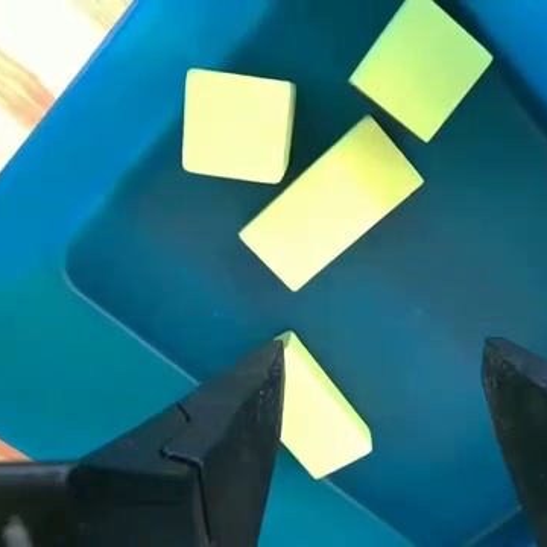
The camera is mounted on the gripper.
Suppose you stand behind the camera facing the same way. Which shoulder, right or left, is the yellow-green block at pixel x=360, y=177 closer to?
Answer:
right
Would the yellow-green block at pixel x=360, y=177 have to move rightward in the picture to reach its centre?
Answer:
no
